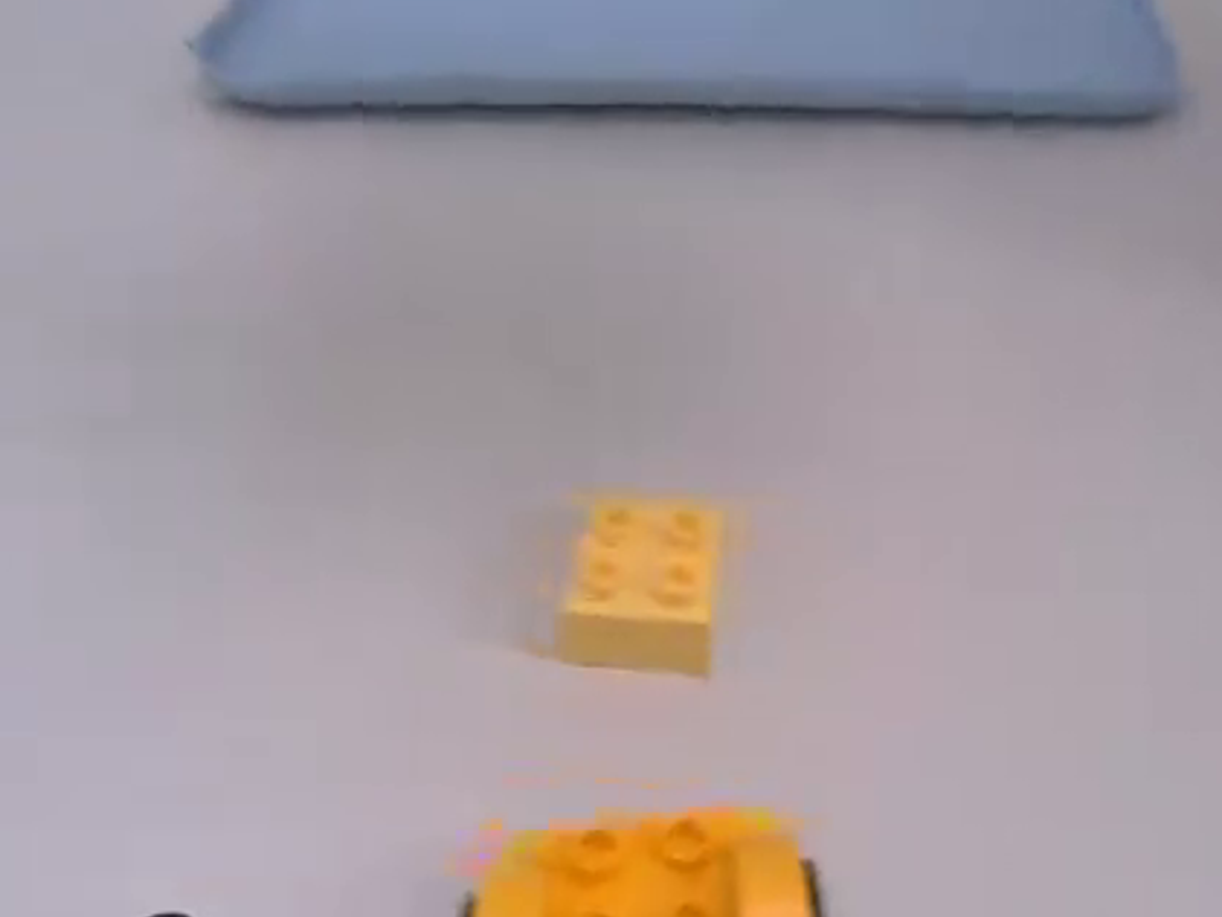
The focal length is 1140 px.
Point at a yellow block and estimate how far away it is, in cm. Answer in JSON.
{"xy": [640, 593], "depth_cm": 25.0}
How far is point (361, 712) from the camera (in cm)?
24.8
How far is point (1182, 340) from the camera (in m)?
0.341
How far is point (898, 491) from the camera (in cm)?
29.6
